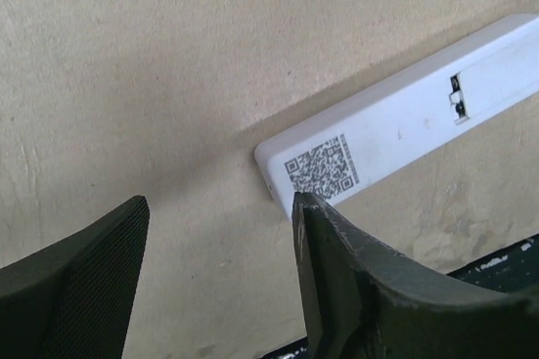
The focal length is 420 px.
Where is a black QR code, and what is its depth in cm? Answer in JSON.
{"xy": [320, 169], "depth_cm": 17.6}
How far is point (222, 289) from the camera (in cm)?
20.2
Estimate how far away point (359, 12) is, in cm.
18.5
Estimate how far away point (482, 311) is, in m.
0.04
